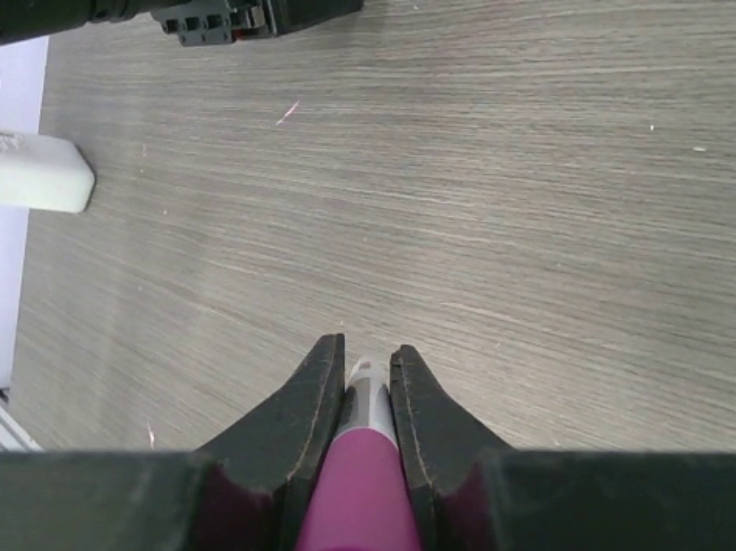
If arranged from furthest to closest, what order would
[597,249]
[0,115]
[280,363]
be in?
[0,115], [280,363], [597,249]

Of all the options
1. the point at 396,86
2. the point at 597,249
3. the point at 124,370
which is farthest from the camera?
the point at 124,370

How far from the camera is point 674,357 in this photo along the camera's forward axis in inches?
9.70

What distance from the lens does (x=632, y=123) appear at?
0.854 feet

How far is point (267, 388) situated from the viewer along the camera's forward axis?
41.2 cm

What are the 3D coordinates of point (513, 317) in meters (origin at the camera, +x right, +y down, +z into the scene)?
(0.071, 0.020, 0.294)

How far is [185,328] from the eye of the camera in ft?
1.57

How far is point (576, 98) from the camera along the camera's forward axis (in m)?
0.28

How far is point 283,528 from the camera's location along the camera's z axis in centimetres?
6.5

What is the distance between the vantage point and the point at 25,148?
55.7 cm

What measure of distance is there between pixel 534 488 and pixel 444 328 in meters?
0.29

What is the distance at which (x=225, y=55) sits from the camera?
455 millimetres

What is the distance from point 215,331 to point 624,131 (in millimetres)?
313

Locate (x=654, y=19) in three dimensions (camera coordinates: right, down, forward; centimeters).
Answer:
(12.2, -10.9, 25.6)

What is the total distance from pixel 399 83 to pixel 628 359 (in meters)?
0.19

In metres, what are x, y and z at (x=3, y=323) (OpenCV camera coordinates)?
(-0.463, 0.061, 0.773)

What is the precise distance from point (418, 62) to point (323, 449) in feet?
0.95

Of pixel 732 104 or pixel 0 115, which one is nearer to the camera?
pixel 732 104

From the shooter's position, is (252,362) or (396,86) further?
(252,362)

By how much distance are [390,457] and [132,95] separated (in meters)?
0.54

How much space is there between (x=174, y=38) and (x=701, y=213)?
429 millimetres

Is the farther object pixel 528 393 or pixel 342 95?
pixel 342 95

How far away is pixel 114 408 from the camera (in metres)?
0.55
